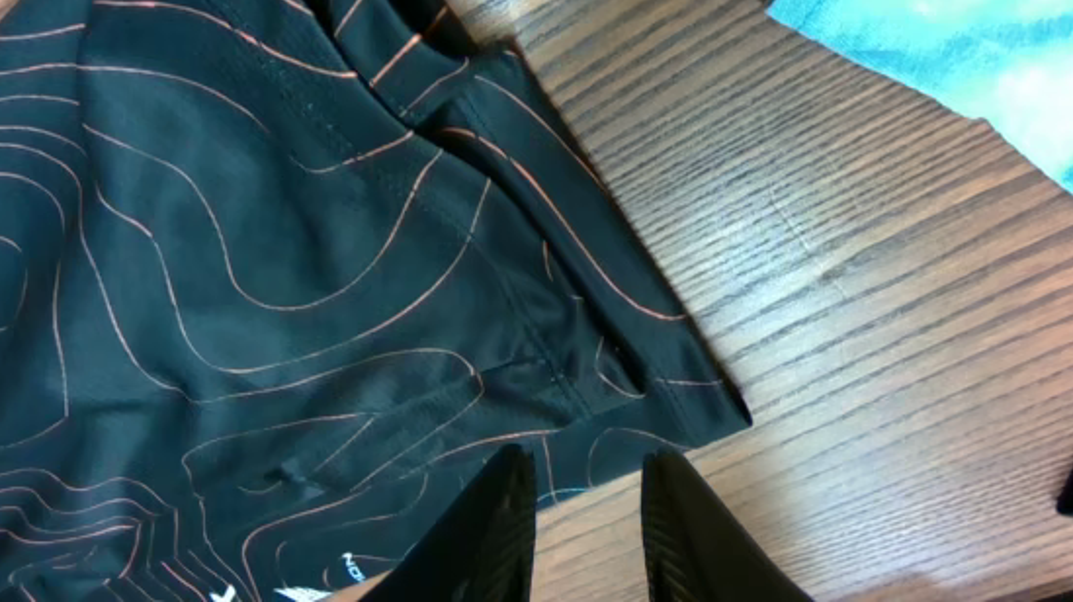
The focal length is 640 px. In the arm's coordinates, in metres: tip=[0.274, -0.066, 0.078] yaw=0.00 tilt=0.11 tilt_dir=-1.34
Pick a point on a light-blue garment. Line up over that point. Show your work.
Light-blue garment: at (1029, 4)
Where the gripper would land: (580, 215)
Error right in the picture ≈ 0.099 m
Error up in the picture ≈ 0.054 m
Picture right, in the arm's axes = (cos(yaw), sin(yaw)) = (cos(0.00), sin(0.00)) = (1.000, 0.000)
Picture up, in the arm's axes = (-sin(yaw), cos(yaw)) = (0.000, 1.000)
Move = error right · picture right + error up · picture up = 0.099 · (1.000, 0.000) + 0.054 · (0.000, 1.000) = (0.099, 0.054) m
Goal = tip + move = (0.274, -0.066) + (0.099, 0.054) = (0.373, -0.012) m
Distance to move = √(0.099² + 0.054²) = 0.113 m
Lined up before the move (within 0.02 m)? 0.113 ≥ 0.02, so no
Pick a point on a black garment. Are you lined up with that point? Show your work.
Black garment: at (315, 286)
Where the gripper would land: (580, 215)
Error right in the picture ≈ -0.074 m
Error up in the picture ≈ -0.021 m
Picture right, in the arm's axes = (cos(yaw), sin(yaw)) = (cos(0.00), sin(0.00)) = (1.000, 0.000)
Picture up, in the arm's axes = (-sin(yaw), cos(yaw)) = (0.000, 1.000)
Move = error right · picture right + error up · picture up = -0.074 · (1.000, 0.000) + (-0.021) · (0.000, 1.000) = (-0.074, -0.021) m
Goal = tip + move = (0.274, -0.066) + (-0.074, -0.021) = (0.200, -0.087) m
Distance to move = √((-0.074)² + (-0.021)²) = 0.077 m
Lined up (within 0.02 m)? 0.077 ≥ 0.02, so no
